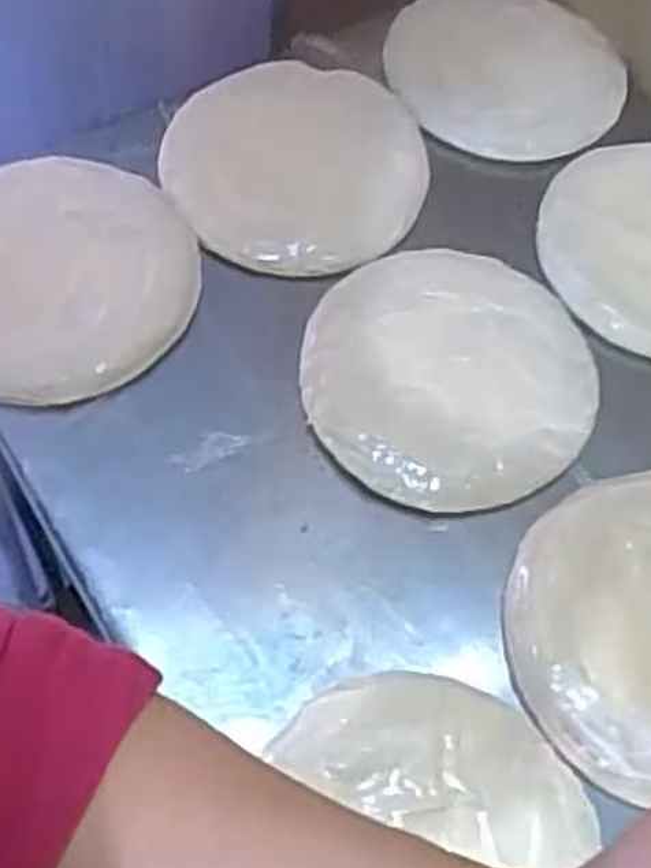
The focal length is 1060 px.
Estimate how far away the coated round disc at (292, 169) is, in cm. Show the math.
Edge pixels: (157, 168), (429, 168)
Real span ≈ 20.8 cm
Apparent span = 429 - 157 = 272 px
Depth = focal length * real span / apparent span = 1060 * 20.8 / 272 = 81.1 cm
